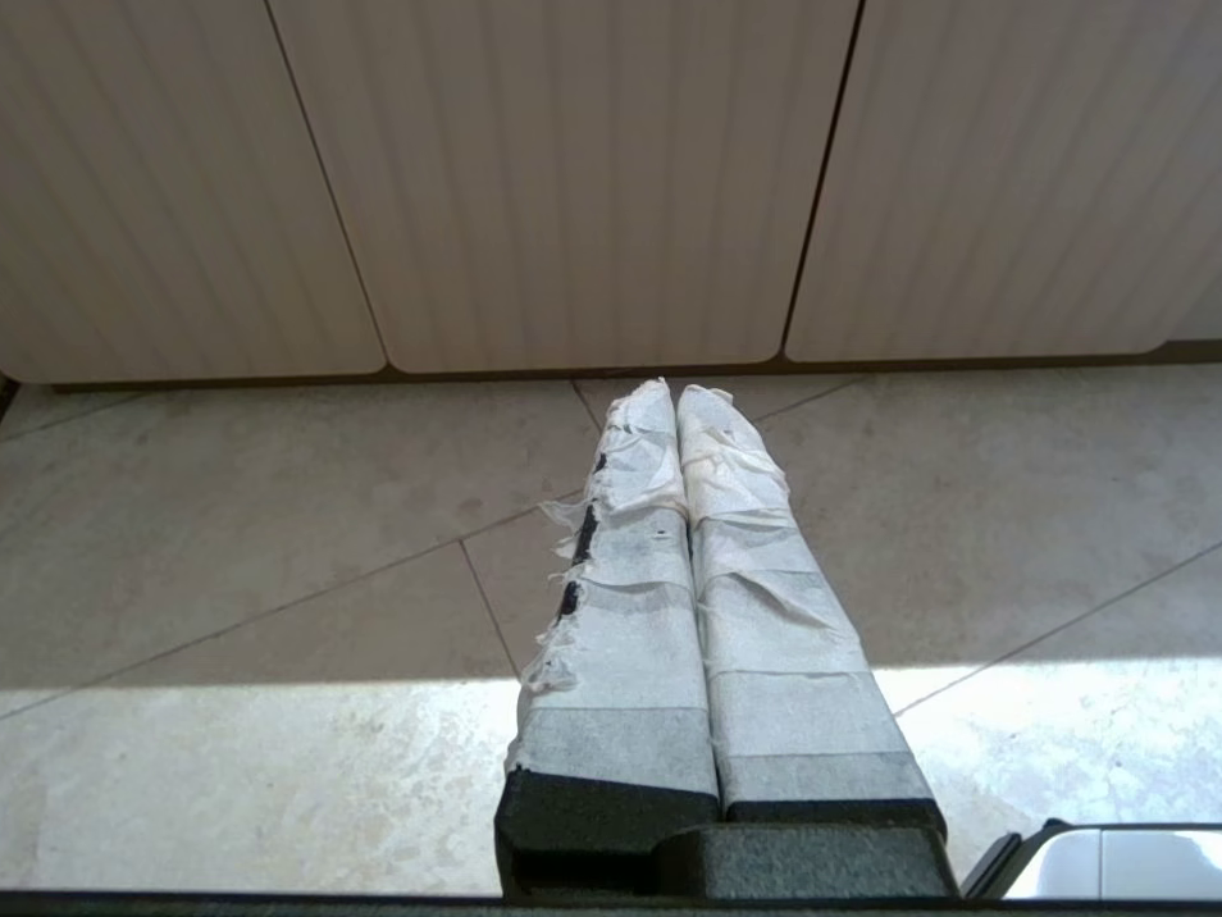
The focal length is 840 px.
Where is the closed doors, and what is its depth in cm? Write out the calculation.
Pixel: (566, 173)
Edge pixels: (329, 183), (814, 183)
Apparent span = 814 - 329 = 485 px
Physical span ≈ 41.9 cm
Distance = focal length × physical span / apparent span = 840 × 41.9 / 485 = 72.6 cm
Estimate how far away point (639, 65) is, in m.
0.632
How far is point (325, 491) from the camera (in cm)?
89.7
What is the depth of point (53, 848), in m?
0.695
